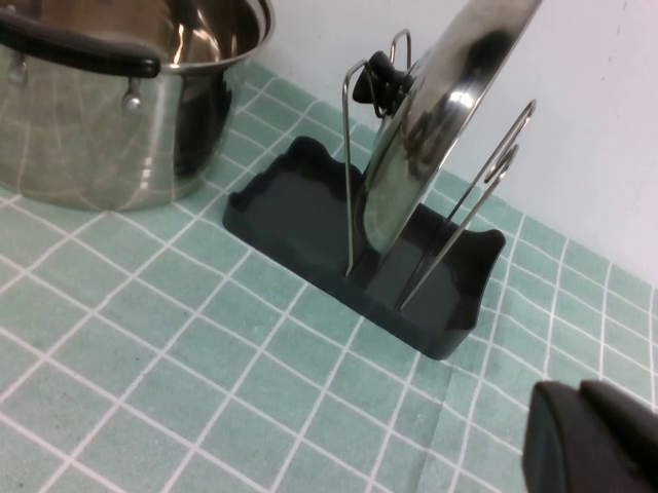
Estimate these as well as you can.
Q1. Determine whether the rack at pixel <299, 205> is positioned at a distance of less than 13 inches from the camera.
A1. No.

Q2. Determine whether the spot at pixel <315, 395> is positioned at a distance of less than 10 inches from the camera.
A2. No.

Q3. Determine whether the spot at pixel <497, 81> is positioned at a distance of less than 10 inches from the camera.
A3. No.

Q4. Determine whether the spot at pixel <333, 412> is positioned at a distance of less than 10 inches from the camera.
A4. No.

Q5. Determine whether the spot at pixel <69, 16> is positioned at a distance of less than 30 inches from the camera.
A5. Yes.

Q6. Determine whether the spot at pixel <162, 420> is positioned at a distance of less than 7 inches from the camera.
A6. No.

